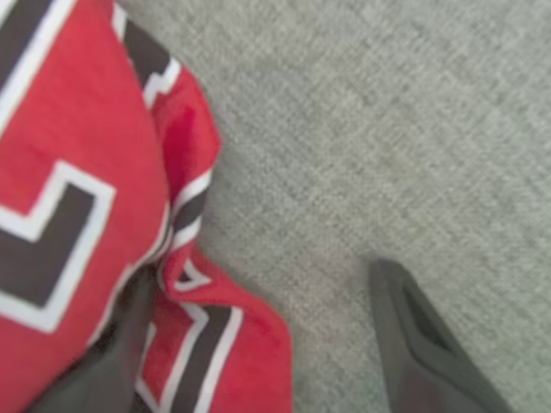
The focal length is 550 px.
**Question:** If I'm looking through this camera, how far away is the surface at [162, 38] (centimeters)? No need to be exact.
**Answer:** It's roughly 9 cm from the lens.

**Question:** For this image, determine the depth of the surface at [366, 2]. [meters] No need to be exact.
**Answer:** The camera is 0.09 m from the surface at [366, 2].

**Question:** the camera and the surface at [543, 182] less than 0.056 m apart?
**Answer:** no

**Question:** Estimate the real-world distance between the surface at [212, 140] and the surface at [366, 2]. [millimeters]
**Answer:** It's about 34 mm.

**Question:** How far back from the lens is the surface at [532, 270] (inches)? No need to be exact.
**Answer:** The surface at [532, 270] sits about 4 in away.

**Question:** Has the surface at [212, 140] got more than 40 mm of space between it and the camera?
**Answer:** yes

